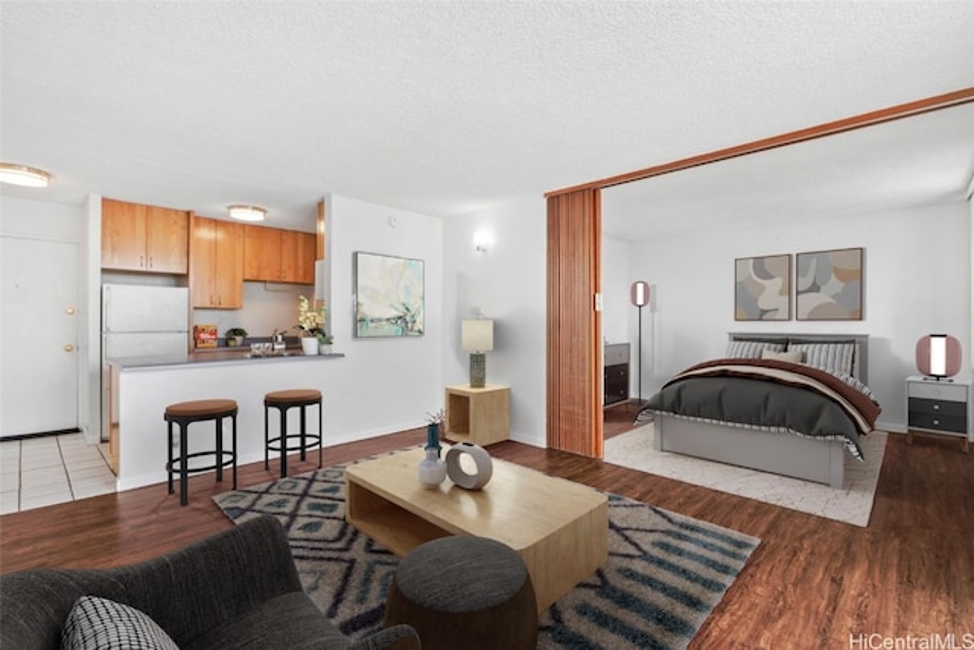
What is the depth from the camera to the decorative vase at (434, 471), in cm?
247.6
